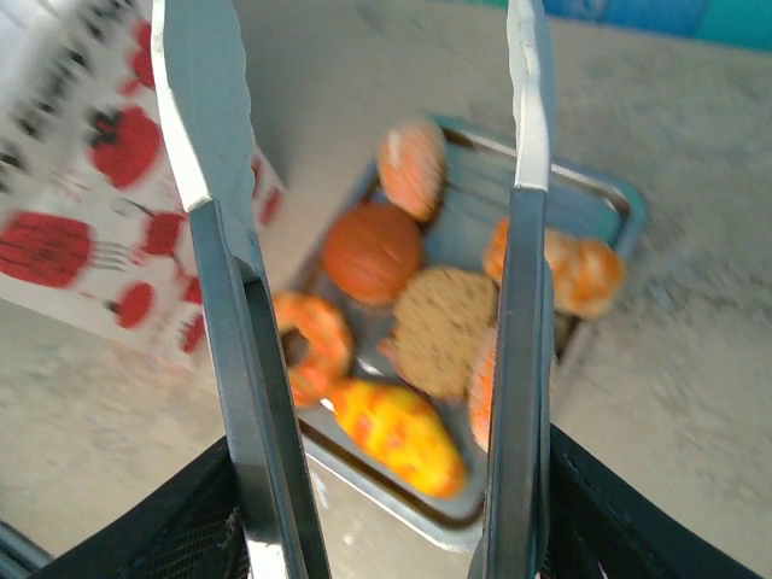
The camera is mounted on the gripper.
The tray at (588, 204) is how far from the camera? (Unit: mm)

441 millimetres, roughly.

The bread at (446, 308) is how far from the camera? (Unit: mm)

402 millimetres, roughly.

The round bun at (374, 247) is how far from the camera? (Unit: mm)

409 millimetres, roughly.

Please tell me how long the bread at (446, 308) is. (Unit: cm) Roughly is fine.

Estimated 11 centimetres.

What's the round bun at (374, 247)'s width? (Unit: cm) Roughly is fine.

Roughly 8 centimetres.

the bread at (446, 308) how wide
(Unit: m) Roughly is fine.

Close to 0.07 metres.

